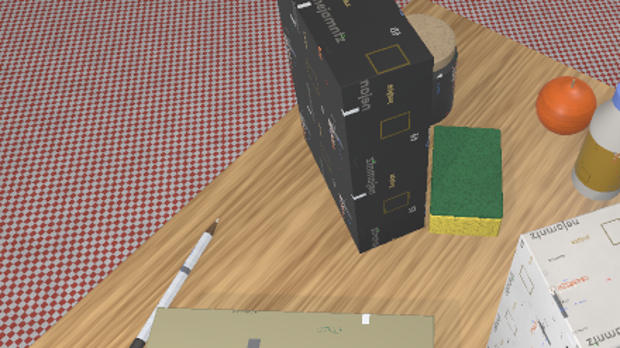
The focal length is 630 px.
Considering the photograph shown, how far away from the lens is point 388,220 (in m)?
0.540

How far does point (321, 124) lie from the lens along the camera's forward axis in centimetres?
51.4

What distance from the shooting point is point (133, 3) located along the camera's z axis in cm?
208.4

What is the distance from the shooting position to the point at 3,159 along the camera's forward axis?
5.796 ft

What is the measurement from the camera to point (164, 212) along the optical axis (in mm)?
1614

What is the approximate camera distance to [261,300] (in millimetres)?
557

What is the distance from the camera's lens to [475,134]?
58.2 centimetres

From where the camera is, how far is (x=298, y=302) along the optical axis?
0.551 m

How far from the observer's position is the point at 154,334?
49.0cm

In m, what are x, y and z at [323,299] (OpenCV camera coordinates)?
(0.013, 0.107, 0.549)
